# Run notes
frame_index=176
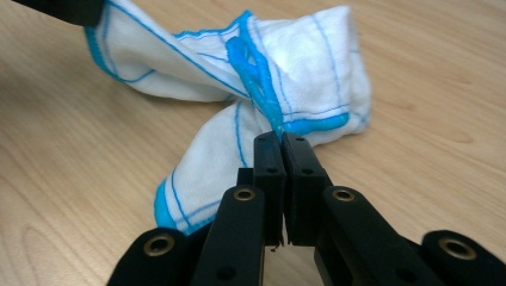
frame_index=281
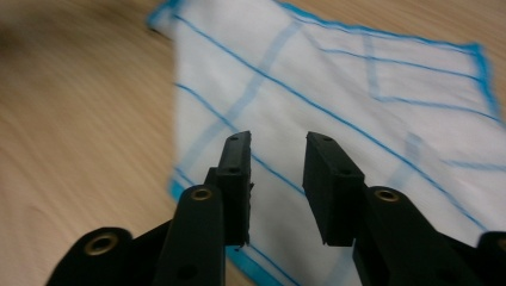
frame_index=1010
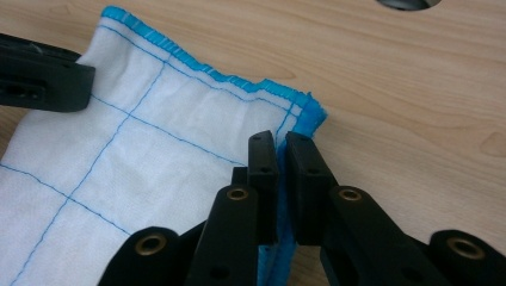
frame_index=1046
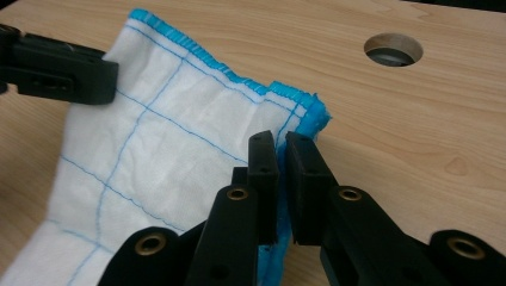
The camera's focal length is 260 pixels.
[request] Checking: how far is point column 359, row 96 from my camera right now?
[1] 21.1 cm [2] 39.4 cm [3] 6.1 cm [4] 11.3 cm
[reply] 1
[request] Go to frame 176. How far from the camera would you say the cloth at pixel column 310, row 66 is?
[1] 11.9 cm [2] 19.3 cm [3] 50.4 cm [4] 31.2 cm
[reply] 1
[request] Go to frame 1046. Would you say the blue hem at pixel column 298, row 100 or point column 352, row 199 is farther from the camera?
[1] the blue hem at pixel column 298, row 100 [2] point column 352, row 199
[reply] 1
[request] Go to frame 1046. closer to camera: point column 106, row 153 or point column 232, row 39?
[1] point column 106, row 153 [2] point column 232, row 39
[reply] 1
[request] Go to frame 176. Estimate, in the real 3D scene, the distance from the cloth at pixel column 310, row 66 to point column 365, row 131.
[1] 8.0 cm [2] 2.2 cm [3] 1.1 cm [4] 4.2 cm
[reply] 1
